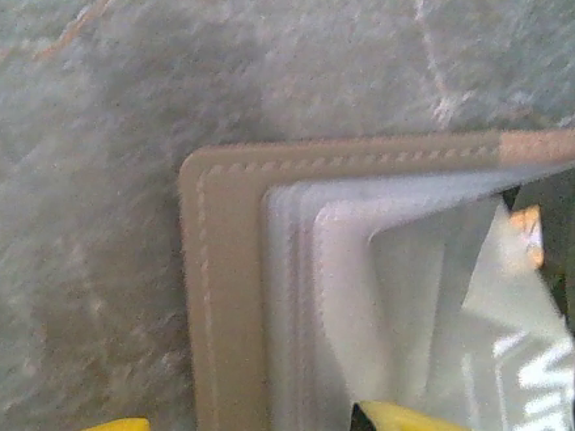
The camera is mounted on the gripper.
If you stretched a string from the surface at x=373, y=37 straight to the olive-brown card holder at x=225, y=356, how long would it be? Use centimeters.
6.5 cm

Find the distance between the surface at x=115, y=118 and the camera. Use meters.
0.086 m

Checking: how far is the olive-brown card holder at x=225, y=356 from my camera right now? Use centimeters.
10.0 cm

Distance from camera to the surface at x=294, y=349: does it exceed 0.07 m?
yep

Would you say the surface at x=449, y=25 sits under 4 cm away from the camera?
nope

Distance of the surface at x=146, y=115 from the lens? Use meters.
0.087 m

